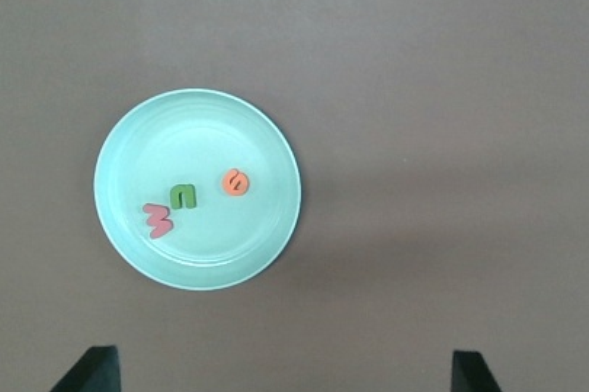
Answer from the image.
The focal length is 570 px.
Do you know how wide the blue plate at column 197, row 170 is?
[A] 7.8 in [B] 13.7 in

A

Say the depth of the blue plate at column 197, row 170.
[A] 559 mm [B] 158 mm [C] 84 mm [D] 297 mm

A

